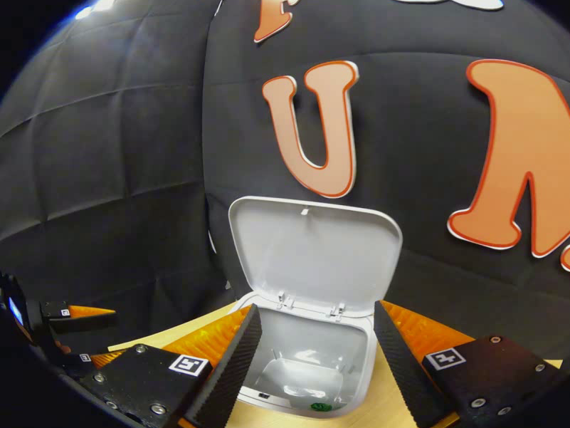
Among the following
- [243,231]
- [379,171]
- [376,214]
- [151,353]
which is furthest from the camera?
[379,171]

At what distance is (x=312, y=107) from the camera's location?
377mm

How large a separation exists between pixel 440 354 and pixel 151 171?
789 mm

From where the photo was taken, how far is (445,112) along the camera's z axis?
0.20 m

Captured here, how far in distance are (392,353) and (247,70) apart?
25.45 inches

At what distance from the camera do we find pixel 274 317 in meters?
0.34

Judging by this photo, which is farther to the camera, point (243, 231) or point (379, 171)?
point (379, 171)

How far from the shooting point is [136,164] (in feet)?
1.94

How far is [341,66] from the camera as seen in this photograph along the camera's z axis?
0.25 metres

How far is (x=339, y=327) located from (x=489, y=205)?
0.939ft

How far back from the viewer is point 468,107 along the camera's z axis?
17.6cm

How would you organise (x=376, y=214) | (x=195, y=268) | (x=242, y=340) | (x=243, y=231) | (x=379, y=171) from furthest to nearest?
(x=195, y=268) → (x=379, y=171) → (x=243, y=231) → (x=376, y=214) → (x=242, y=340)

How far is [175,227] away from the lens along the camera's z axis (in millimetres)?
751

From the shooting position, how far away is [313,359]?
40.0 cm

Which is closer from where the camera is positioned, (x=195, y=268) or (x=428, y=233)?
(x=428, y=233)

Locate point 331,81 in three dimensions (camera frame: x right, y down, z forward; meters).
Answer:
(0.065, -0.227, 0.285)

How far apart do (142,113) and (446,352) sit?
0.82m

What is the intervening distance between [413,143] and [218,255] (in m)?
0.85

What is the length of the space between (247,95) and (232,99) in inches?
2.84

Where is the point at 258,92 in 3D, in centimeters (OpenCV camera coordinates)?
(-7.1, -32.7, 47.5)

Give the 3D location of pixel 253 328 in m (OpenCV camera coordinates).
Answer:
(-0.022, 0.082, 0.127)

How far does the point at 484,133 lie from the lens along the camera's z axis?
0.17m
